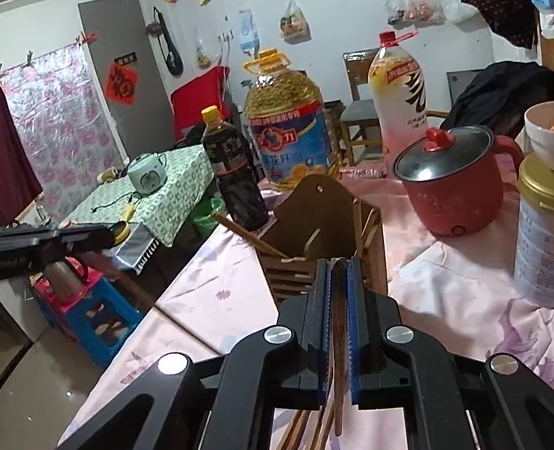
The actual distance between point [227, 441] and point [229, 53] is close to 3.118 m.
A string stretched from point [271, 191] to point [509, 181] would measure 0.508 m.
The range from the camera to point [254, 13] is 2.414 m.
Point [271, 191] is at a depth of 0.768 m.
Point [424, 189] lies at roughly 0.441 m from the camera.
